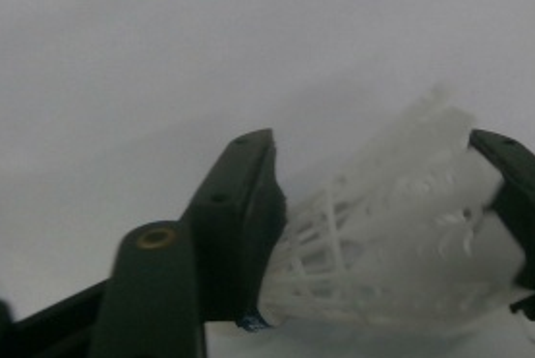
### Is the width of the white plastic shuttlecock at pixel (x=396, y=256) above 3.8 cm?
yep

